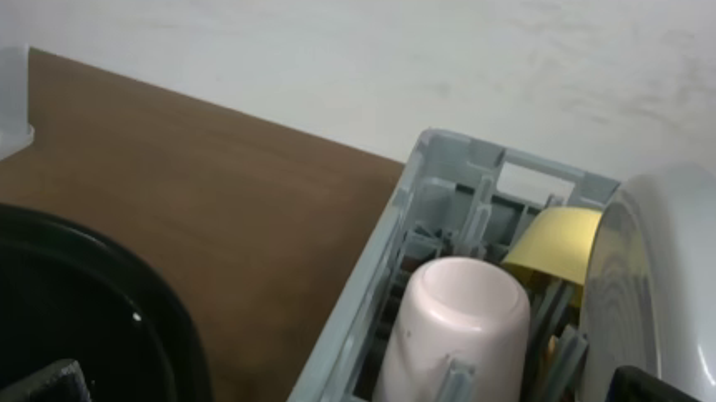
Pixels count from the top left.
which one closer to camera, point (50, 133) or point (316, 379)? Point (316, 379).
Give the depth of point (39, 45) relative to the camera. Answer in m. Roughly 0.718m.
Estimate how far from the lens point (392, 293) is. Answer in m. Roughly 0.397m.
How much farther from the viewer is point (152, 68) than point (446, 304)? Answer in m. Roughly 0.443m.
